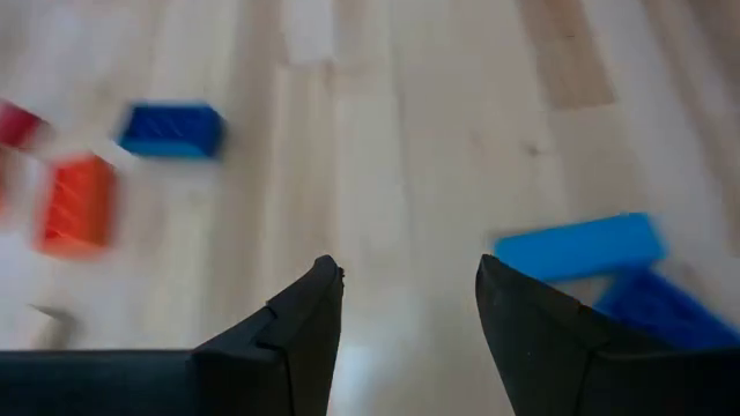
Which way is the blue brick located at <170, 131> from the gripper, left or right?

Left.

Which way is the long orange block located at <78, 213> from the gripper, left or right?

Left.

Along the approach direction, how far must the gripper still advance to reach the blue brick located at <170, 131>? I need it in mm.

Around 157 millimeters.

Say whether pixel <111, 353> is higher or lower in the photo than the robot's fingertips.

Lower.

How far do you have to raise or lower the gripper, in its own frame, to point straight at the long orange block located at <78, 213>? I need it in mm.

26 millimeters down.

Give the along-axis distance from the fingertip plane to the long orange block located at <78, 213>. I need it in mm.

Around 124 millimeters.

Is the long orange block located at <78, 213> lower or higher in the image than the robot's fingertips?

Higher.

